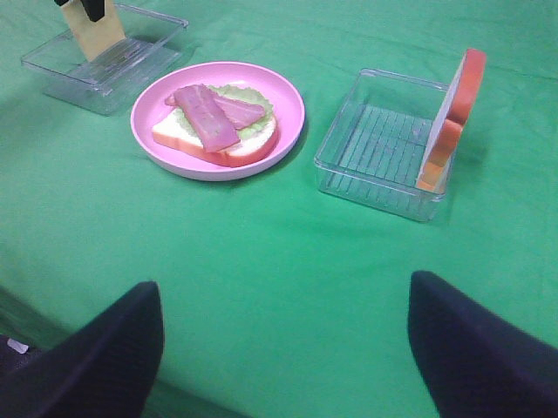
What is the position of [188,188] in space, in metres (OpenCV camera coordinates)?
(-0.099, -0.005, 0.478)

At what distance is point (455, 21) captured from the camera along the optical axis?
2.388 ft

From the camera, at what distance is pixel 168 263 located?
415mm

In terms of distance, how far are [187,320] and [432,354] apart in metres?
0.305

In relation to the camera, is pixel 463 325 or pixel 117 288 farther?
pixel 117 288

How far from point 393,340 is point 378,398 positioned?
0.049 metres

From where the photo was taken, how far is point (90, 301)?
0.390 meters

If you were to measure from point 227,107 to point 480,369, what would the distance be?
0.464m

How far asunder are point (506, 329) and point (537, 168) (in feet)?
1.599

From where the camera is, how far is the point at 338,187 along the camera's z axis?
0.462 m

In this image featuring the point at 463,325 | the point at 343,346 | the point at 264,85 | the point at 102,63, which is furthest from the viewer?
the point at 102,63

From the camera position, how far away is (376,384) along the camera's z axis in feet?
1.128

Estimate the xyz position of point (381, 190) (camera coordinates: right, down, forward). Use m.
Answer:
(0.104, -0.003, 0.441)

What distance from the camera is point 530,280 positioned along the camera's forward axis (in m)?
0.404

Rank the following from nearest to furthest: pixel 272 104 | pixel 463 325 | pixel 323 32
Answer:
pixel 463 325, pixel 272 104, pixel 323 32

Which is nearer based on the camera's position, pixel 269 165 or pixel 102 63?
pixel 269 165

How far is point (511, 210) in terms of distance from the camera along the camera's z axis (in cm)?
46.0

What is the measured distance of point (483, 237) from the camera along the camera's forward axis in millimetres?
436

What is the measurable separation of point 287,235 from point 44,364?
0.362 metres

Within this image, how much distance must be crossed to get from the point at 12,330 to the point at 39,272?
7.2 centimetres

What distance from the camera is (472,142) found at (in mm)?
530

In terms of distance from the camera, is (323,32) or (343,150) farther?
(323,32)

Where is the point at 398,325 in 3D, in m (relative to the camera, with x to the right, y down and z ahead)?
(0.103, 0.113, 0.375)
